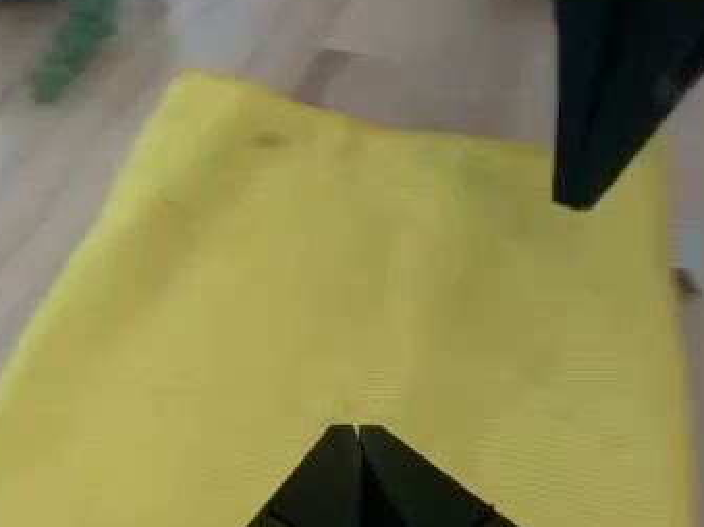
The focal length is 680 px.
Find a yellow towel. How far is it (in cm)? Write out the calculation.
Location: (335, 270)
Edge pixels: (28, 330), (678, 332)
Size in the image = √((678 − 28)² + (332 − 330)²) = 650 px
True size ≈ 20.7 cm
Distance = focal length × true size / size in the image = 680 × 20.7 / 650 = 21.7 cm
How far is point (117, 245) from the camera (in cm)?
23.0
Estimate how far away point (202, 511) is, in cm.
17.9
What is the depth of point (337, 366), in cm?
20.5
